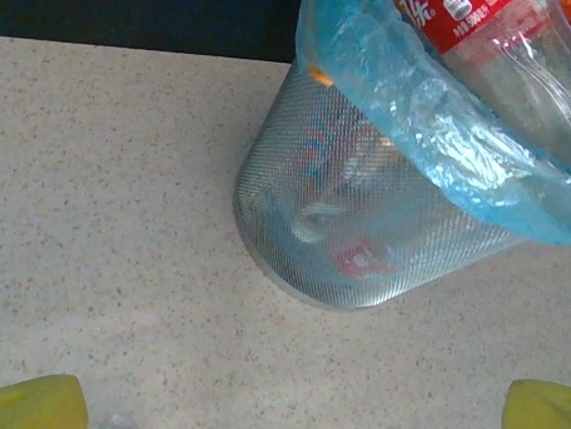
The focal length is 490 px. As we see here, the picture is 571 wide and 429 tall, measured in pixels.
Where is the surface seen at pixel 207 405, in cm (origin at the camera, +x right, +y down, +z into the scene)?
(-6.4, 15.5, 39.2)

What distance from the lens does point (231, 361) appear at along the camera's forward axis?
416 mm

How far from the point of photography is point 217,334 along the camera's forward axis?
422 mm

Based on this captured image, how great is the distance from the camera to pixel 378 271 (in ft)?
1.126

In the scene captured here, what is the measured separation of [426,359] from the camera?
0.495 m

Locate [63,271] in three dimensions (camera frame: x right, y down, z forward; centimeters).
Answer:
(-18.1, 4.6, 39.5)

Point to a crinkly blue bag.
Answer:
(473, 176)

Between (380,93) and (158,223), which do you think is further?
(158,223)

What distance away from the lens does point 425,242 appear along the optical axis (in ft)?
0.980

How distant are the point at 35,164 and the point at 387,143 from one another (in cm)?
31.8

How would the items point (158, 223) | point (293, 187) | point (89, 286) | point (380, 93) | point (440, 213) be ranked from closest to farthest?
point (380, 93), point (440, 213), point (293, 187), point (89, 286), point (158, 223)

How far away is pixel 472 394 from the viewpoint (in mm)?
499

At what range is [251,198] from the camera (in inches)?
15.30

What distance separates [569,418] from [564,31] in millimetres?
260

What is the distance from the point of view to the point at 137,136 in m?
0.479

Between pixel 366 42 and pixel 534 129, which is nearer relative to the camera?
pixel 366 42

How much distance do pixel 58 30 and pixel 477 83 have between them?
40.6cm

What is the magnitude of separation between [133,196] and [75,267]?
84 mm
